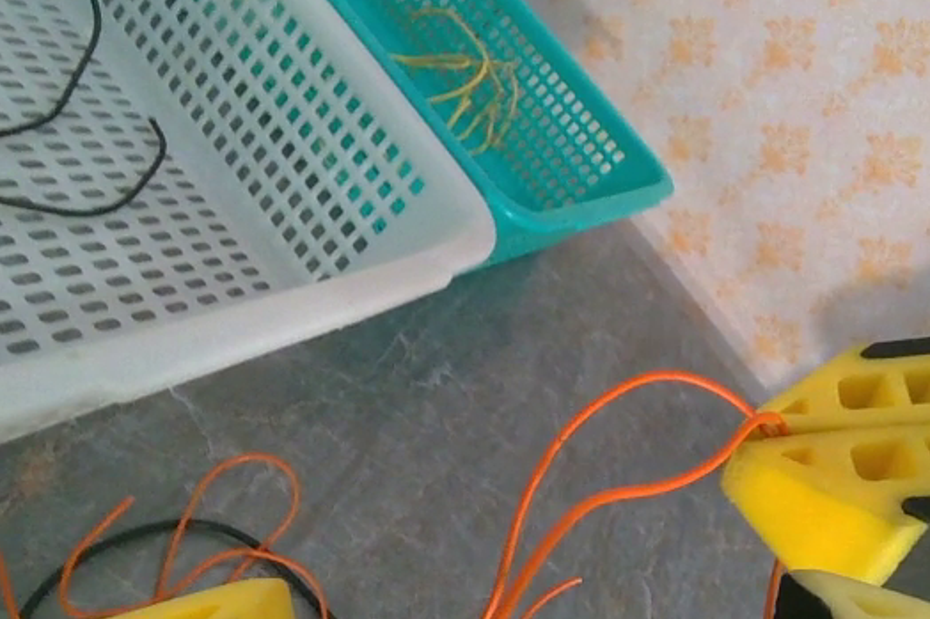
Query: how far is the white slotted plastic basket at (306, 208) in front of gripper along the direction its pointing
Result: About 0.277 meters.
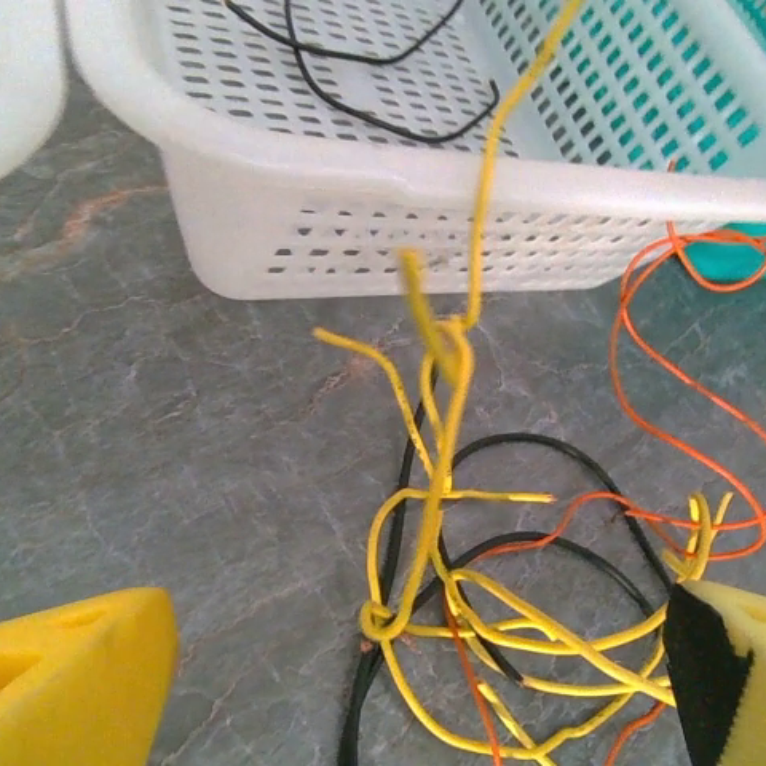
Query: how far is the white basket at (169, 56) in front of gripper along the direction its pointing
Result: About 0.235 meters.
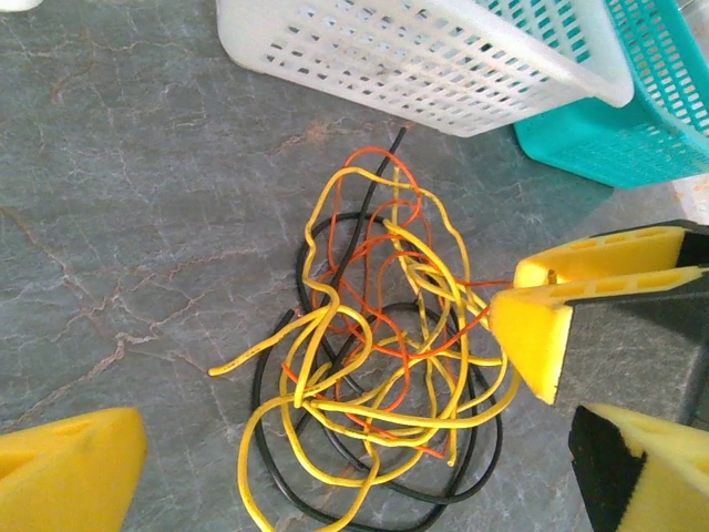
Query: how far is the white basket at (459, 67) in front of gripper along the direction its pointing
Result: About 0.176 meters.
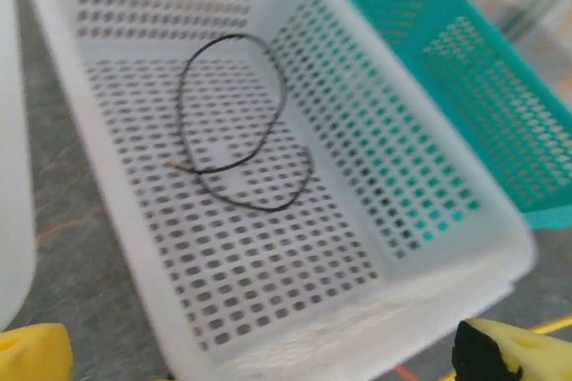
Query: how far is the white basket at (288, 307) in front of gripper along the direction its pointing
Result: About 0.166 meters.
